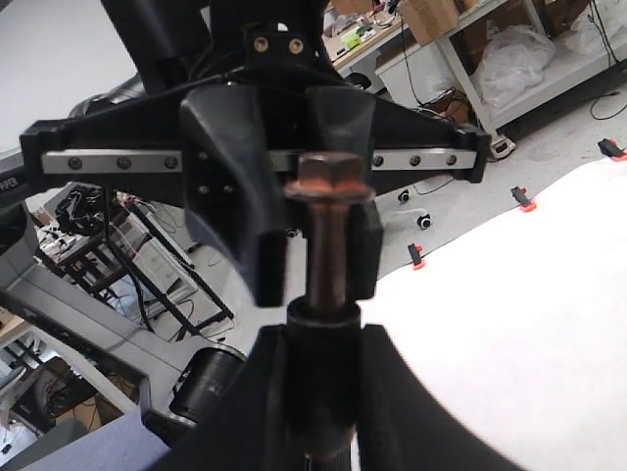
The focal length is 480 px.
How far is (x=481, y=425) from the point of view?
440 mm

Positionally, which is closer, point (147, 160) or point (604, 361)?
point (147, 160)

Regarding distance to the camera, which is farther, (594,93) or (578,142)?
(594,93)

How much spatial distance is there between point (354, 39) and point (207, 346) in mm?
2792

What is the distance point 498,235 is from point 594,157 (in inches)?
65.09

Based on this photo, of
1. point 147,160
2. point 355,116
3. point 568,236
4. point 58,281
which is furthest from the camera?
point 568,236

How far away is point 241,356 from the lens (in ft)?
1.667

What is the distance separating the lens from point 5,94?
334.9cm

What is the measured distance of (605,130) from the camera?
2.107m

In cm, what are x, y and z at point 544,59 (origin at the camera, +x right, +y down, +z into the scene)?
(114.9, -78.7, 246.3)

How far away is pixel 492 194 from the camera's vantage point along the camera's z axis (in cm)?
221.1

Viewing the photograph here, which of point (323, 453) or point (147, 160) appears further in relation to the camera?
point (147, 160)

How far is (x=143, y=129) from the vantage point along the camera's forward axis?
163 millimetres

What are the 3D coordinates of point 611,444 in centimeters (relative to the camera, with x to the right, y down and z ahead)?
(22.2, 17.3, 36.5)

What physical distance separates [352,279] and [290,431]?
0.116 ft

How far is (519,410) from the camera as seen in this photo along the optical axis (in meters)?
0.431

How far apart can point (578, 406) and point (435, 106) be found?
92.40 inches

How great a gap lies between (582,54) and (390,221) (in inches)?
48.41

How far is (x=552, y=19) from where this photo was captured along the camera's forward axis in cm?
272.4

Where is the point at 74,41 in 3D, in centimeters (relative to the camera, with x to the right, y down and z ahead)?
(-165.7, -118.1, 331.9)

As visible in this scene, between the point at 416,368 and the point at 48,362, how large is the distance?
8.339 ft

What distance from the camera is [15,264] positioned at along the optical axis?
43.4 cm

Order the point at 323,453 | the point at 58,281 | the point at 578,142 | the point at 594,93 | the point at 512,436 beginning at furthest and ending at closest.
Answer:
the point at 594,93 > the point at 578,142 > the point at 58,281 > the point at 512,436 > the point at 323,453
